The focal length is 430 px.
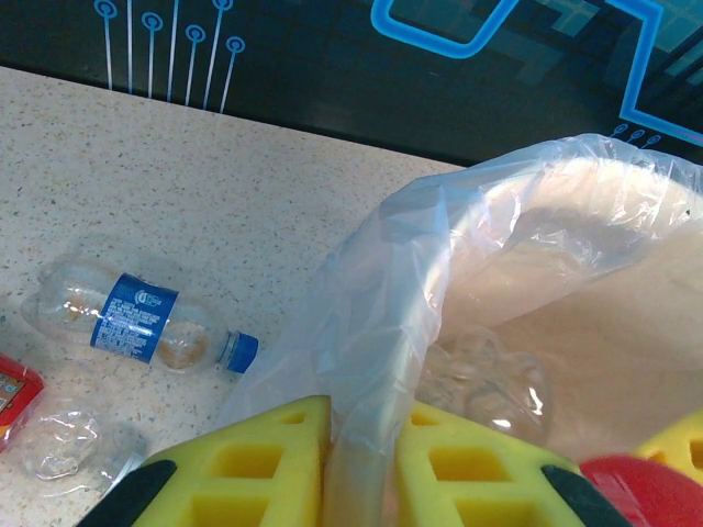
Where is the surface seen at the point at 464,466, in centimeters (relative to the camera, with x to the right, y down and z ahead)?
(1.9, 3.3, 7.0)

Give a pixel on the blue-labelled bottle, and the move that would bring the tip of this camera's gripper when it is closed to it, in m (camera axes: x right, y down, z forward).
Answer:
[144, 323], offset (-0.145, 0.008, 0.201)

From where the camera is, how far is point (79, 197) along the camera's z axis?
36.9 centimetres

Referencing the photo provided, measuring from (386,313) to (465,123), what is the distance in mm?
507

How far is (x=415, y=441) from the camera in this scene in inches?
2.72

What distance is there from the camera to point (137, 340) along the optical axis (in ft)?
0.97

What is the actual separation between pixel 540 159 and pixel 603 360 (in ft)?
0.52

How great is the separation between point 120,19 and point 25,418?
0.33 meters

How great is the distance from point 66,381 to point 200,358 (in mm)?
94

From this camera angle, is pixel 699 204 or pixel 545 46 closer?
pixel 699 204

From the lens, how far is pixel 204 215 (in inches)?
16.15

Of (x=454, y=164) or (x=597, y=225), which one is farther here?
(x=454, y=164)

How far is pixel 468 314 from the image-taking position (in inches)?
8.44

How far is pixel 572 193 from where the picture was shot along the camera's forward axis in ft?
0.49

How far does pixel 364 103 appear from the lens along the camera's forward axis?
0.49 metres

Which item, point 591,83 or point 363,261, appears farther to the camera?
point 591,83

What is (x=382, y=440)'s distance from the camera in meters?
0.07

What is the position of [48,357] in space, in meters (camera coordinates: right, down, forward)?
(-0.221, 0.069, 0.309)
